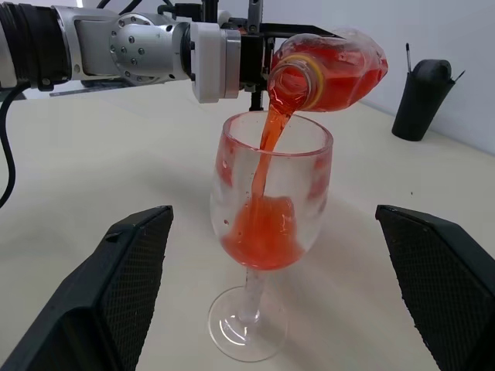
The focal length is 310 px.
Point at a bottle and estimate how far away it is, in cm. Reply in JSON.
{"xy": [320, 73], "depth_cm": 17.5}
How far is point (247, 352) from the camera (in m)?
0.242
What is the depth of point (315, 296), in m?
0.290
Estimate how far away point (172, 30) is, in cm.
24.7
